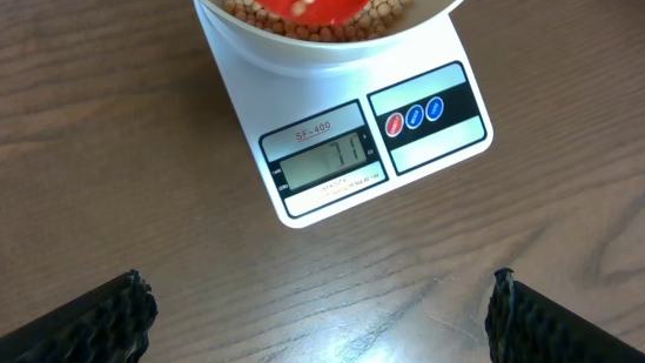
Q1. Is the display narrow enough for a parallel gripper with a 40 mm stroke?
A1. Yes.

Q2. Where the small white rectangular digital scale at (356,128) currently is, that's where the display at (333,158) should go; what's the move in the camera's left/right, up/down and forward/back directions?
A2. 15 mm right, 19 mm up, 2 mm forward.

